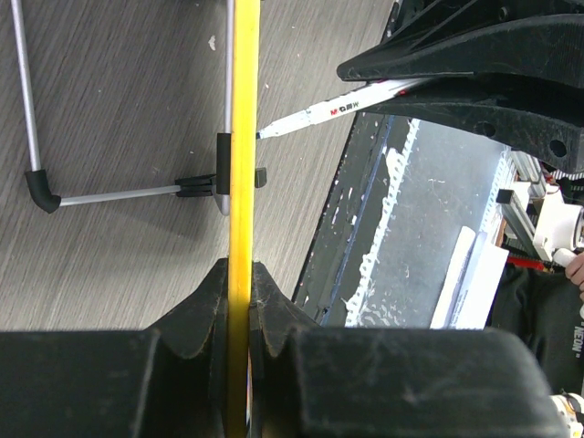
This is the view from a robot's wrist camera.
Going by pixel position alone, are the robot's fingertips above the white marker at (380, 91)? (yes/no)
no

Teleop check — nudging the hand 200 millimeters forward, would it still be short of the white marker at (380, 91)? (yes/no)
no

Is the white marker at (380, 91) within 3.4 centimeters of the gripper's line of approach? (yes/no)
no

